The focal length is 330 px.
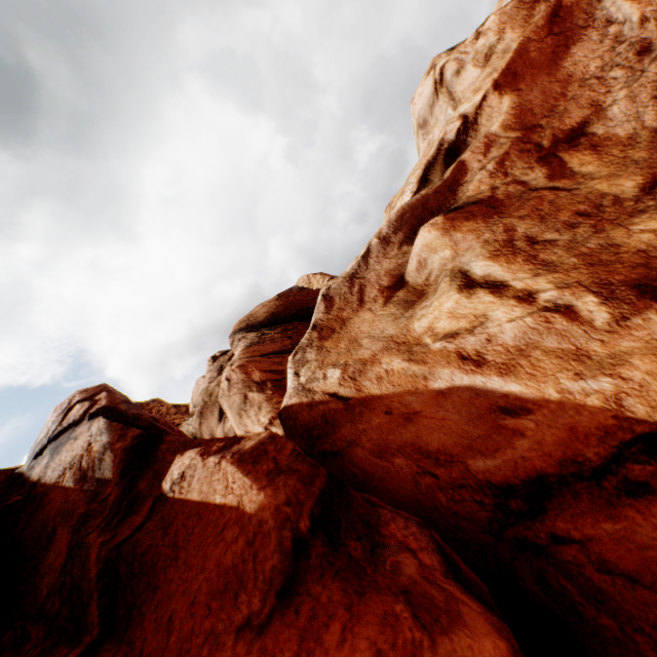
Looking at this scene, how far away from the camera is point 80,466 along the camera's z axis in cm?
454

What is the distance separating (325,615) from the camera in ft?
7.73

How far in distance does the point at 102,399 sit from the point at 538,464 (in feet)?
23.7

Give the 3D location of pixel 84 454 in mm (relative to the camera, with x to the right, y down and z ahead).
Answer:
(-3505, 1808, 4723)

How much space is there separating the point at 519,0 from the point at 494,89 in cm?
186

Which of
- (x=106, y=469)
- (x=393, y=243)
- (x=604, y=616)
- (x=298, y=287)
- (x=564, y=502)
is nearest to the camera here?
(x=604, y=616)

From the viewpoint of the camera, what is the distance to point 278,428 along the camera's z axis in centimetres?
916

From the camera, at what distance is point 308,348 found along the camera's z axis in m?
7.76

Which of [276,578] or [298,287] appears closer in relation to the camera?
[276,578]

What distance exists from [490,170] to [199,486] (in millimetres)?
7776

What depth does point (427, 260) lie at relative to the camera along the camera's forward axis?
7004 mm

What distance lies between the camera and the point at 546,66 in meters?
6.75

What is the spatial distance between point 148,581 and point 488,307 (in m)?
5.88

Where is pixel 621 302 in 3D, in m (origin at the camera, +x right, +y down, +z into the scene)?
(4.22, -0.38, 4.73)

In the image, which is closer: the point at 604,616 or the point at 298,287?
the point at 604,616

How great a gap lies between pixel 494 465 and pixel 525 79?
25.1ft

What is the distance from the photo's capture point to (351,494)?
149 inches

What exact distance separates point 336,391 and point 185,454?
307 centimetres

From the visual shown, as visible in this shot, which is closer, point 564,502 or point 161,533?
point 161,533

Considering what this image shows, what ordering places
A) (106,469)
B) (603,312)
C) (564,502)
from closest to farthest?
(564,502), (106,469), (603,312)

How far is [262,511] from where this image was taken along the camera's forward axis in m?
3.03

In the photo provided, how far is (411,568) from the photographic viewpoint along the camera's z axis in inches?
112

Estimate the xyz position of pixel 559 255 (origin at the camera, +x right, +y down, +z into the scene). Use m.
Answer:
(3.89, -1.23, 5.52)
